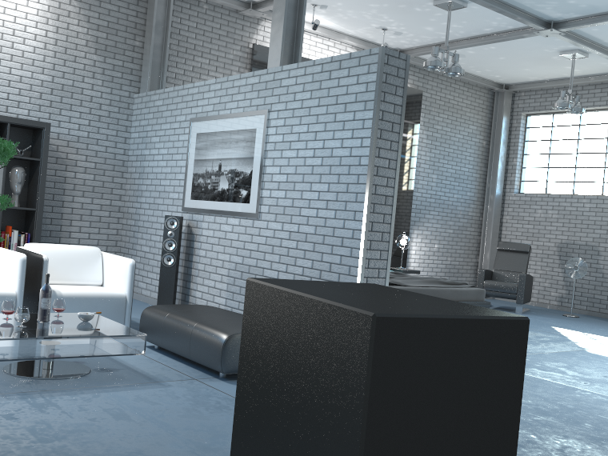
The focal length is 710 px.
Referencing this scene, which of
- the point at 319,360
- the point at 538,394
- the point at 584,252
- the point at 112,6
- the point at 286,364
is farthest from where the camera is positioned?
the point at 584,252

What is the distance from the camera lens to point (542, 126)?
12.9 metres

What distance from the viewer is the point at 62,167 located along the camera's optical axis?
27.9 feet

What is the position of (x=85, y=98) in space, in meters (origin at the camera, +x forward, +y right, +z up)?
(8.62, -2.62, 1.56)

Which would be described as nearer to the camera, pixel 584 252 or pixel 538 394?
pixel 538 394

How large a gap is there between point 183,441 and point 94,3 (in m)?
6.66

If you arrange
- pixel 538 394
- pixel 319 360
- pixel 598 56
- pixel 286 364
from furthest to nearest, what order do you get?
pixel 598 56
pixel 538 394
pixel 286 364
pixel 319 360

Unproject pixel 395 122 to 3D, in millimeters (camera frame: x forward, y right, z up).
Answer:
(5557, 720, 826)

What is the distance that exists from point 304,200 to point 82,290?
1963 mm

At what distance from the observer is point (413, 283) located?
9.21m

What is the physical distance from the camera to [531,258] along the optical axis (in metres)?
12.6

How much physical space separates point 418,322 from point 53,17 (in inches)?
343

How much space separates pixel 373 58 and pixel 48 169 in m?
4.62

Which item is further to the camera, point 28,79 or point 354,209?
point 28,79

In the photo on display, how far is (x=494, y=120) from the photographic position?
1316 cm

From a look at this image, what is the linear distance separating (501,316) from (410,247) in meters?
11.7

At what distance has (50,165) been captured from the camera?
27.6 ft

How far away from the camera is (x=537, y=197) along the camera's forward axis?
1265 centimetres

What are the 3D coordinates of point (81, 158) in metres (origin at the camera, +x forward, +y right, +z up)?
(8.63, -2.68, 0.83)

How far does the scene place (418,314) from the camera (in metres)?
0.54

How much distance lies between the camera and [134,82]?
29.5 feet

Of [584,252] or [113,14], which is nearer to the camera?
[113,14]

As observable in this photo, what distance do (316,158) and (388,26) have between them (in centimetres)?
484
